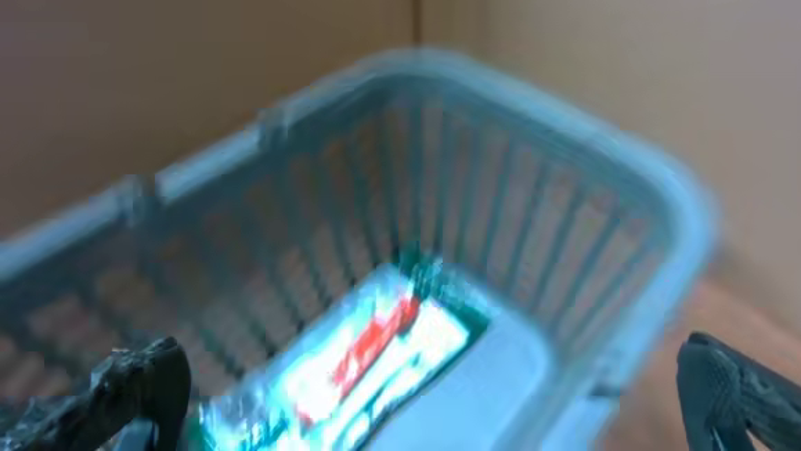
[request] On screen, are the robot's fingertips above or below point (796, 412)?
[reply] above
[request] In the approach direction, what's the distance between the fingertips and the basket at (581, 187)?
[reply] 25.2cm
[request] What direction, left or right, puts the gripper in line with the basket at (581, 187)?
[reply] right
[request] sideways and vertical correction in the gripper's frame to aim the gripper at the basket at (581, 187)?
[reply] right by 10.8cm, then down by 7.2cm
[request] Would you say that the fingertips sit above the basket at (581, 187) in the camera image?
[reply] no
